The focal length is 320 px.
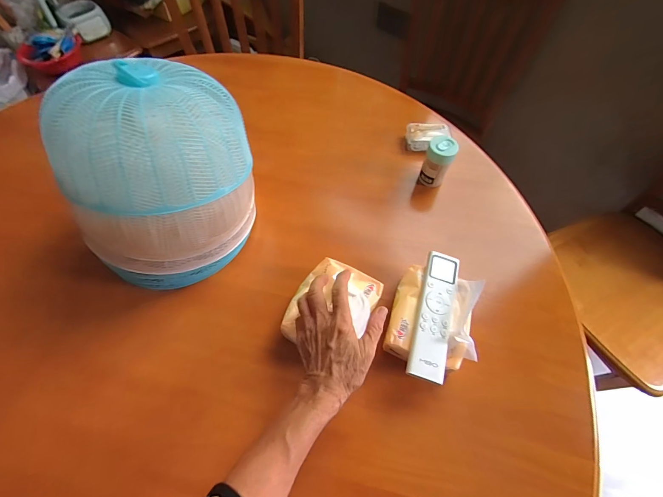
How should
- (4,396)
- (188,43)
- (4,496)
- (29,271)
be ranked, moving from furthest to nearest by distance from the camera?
(188,43) → (29,271) → (4,396) → (4,496)

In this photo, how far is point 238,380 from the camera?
1.402 feet

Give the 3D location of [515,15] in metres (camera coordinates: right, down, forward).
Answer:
(0.487, -0.616, 0.846)

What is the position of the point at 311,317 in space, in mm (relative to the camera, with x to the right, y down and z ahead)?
(-23, 80, 371)

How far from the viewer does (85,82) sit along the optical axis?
35.6 cm

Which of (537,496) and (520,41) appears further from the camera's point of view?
(520,41)

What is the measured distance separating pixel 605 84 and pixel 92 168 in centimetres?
151.1

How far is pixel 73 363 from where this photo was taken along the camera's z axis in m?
0.438

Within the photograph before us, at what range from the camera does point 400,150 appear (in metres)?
0.643

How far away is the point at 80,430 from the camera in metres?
0.396

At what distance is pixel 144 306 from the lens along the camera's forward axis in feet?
1.576

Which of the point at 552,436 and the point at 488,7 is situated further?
the point at 488,7

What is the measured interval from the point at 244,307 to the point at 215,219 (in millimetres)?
147

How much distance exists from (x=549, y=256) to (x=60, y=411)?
72.7 cm

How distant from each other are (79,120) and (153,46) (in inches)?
55.70

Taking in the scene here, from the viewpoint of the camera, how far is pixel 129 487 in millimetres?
371

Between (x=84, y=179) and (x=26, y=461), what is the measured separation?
34.7 cm

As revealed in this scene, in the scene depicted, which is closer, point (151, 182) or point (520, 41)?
point (151, 182)

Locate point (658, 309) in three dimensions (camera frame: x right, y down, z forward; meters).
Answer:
(0.761, 0.142, 0.746)

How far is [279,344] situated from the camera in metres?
0.453

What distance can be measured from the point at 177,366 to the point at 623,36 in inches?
63.98

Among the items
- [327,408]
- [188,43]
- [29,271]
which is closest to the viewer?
[327,408]

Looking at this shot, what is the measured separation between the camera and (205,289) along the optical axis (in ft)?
1.625
